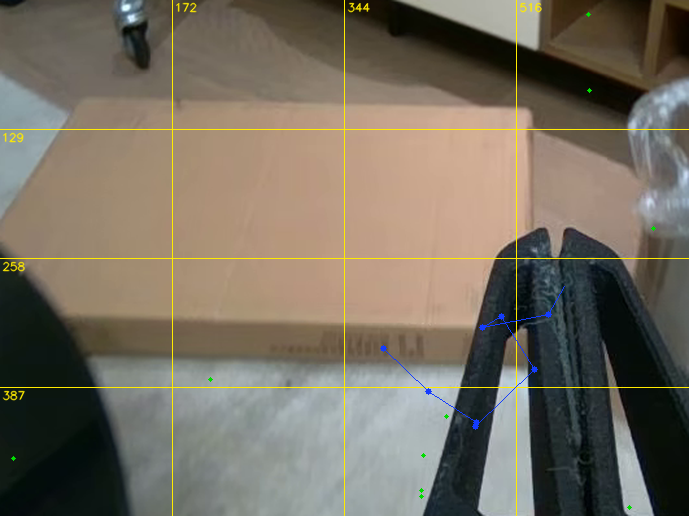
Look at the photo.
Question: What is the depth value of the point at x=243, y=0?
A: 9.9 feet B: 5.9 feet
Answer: B

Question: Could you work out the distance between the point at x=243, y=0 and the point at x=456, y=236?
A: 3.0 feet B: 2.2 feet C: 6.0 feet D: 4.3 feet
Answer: A

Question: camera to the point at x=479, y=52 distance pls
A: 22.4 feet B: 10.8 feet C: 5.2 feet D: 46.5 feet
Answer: C

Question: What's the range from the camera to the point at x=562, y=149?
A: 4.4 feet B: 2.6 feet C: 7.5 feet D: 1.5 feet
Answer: A

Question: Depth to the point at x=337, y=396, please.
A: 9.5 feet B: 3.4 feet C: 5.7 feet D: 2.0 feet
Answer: B

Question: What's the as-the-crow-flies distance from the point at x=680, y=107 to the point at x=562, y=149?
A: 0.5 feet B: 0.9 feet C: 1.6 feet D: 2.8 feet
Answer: C

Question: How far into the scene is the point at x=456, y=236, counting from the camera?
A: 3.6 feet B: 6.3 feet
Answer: A

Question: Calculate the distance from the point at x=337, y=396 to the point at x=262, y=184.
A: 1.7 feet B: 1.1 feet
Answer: B

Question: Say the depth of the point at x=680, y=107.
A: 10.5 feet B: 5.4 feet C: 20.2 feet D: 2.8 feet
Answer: D

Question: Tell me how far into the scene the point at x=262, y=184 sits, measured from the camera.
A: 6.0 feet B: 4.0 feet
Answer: B

